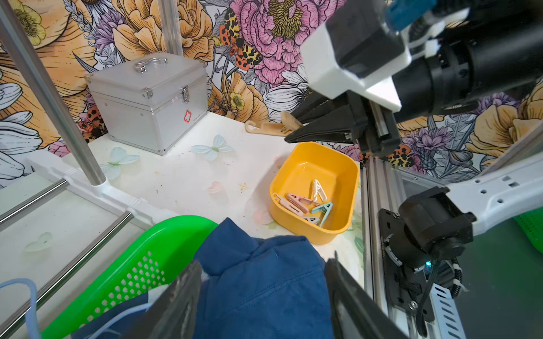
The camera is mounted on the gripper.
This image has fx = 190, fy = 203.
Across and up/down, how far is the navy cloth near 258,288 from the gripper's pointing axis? To line the gripper up with the navy cloth near 258,288 in its own frame, it should move 0.7 cm to the left and 9.7 cm down.
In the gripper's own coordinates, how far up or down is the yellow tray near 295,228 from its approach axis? The TCP, moving up or down in the gripper frame to center on the yellow tray near 295,228, needs to go 18.9 cm down.
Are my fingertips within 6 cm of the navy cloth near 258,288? no
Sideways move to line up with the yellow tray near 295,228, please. For the yellow tray near 295,228: 5.8 cm to the right.
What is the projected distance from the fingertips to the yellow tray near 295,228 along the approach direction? 21.9 cm from the fingertips.
